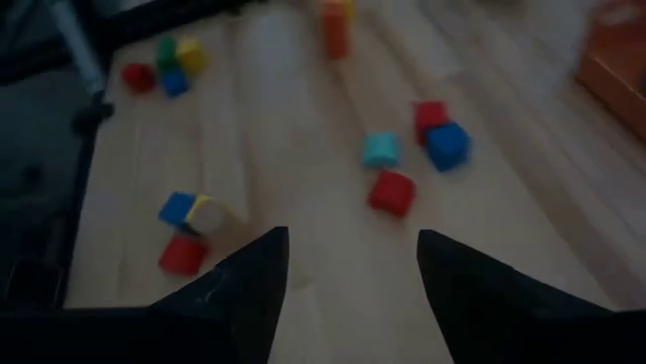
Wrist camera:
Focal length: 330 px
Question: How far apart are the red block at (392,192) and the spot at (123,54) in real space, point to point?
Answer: about 20.1 inches

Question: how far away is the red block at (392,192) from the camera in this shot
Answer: about 11.4 inches

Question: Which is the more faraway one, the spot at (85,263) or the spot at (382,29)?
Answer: the spot at (382,29)

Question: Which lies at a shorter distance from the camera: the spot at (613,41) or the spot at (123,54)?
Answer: the spot at (613,41)

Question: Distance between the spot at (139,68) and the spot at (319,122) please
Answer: about 10.9 inches

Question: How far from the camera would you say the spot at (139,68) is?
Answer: about 17.8 inches

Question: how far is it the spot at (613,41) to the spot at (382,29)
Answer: about 9.9 inches

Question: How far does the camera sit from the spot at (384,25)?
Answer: about 17.6 inches

